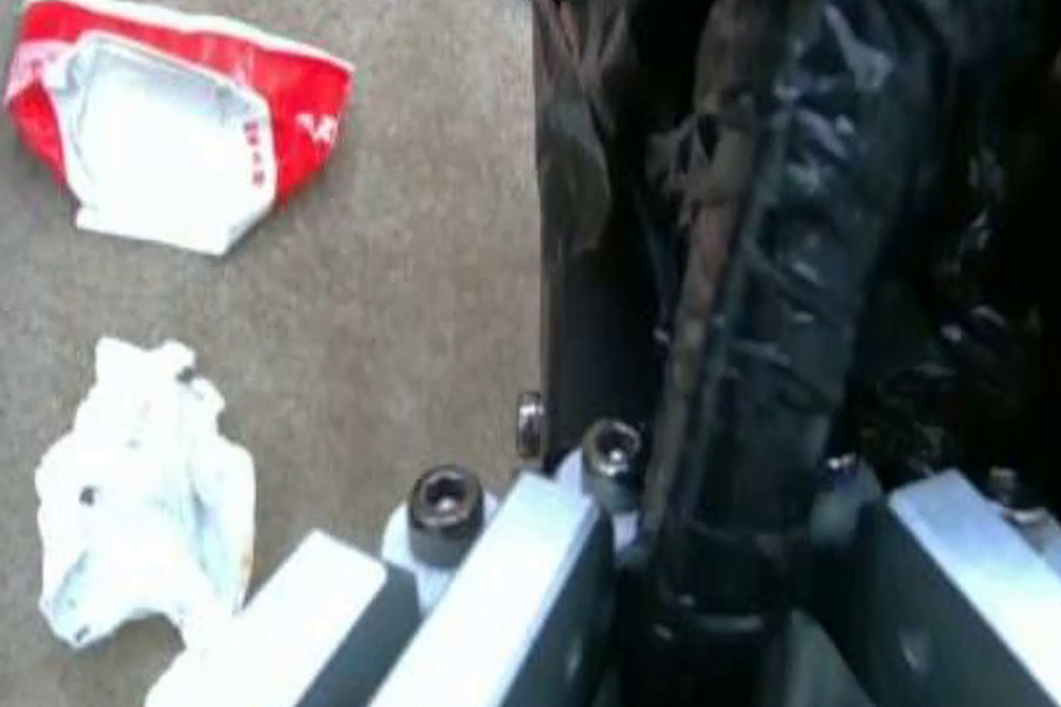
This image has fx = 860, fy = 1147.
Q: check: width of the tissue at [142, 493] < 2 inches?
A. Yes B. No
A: B.
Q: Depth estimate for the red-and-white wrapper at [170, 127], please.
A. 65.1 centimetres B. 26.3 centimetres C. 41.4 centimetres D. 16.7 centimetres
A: C.
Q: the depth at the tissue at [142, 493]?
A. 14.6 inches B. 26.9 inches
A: A.
